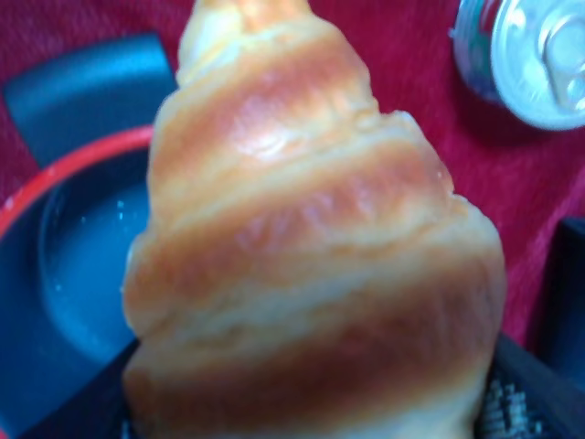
(1) Give the depth of the point at (282, 323) relative to the camera.
(a) 4.9 centimetres (b) 7.6 centimetres
Solution: (b) 7.6 centimetres
(2) What's the spatial distance between the croissant at (311, 257) and the point at (250, 149)?
Solution: 2.1 centimetres
(3) Which is further into the scene, the point at (447, 251) or the point at (493, 133)?
(a) the point at (447, 251) (b) the point at (493, 133)
Solution: (b) the point at (493, 133)
(4) The point at (490, 172) — depth?
(a) 25.3 centimetres (b) 6.3 centimetres (c) 50.7 centimetres (d) 12.6 centimetres
Solution: (a) 25.3 centimetres
(5) How big is the depth gap between the point at (6, 383) and the croissant at (311, 257)?
(a) 17.9 centimetres (b) 10.0 centimetres
Solution: (b) 10.0 centimetres
(6) What's the as-the-crow-flies distance from the point at (254, 388) to the point at (493, 133)?
(a) 29.6 centimetres (b) 20.4 centimetres
Solution: (b) 20.4 centimetres
(7) What distance is the point at (254, 388) from the camera at?
(a) 29.7 centimetres (b) 14.9 centimetres (c) 3.7 centimetres (d) 7.4 centimetres
Solution: (d) 7.4 centimetres
